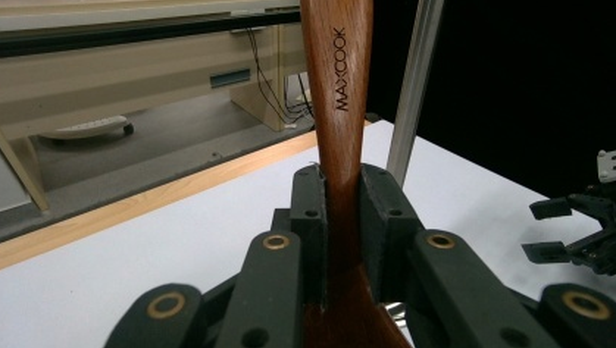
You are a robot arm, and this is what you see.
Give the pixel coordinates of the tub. Not visible
Please report the distance between the lens and the spot at pixel (590, 206). A rough figure will do. Roughly 37 centimeters
